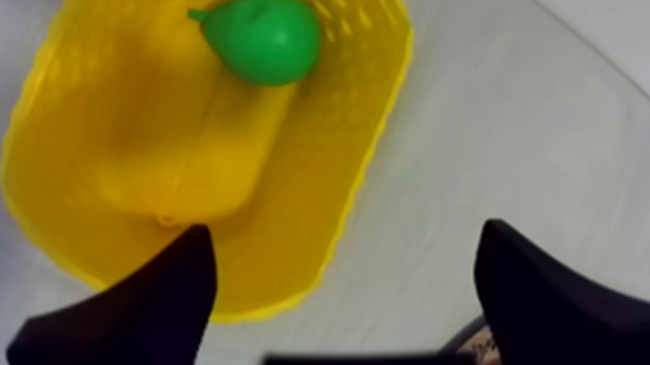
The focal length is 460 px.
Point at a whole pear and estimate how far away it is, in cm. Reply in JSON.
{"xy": [260, 38], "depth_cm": 26.7}
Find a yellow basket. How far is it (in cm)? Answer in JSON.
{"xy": [73, 130], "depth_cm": 25.0}
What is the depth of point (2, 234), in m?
0.309
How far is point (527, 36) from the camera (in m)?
0.420
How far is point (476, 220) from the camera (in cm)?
39.5
